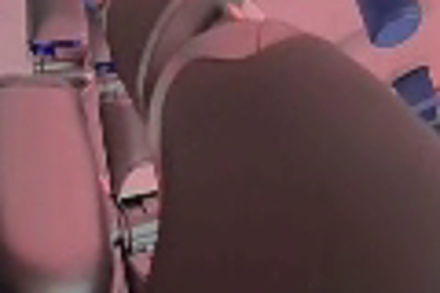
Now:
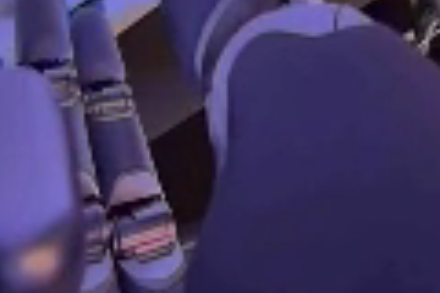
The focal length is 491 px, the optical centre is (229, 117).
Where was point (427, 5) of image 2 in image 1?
out of view
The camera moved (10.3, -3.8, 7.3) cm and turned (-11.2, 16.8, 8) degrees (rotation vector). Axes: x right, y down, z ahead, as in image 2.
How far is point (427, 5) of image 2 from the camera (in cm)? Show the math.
Match in image 1: out of view, so can't triangulate
Estimated depth ≈ 135.1 cm
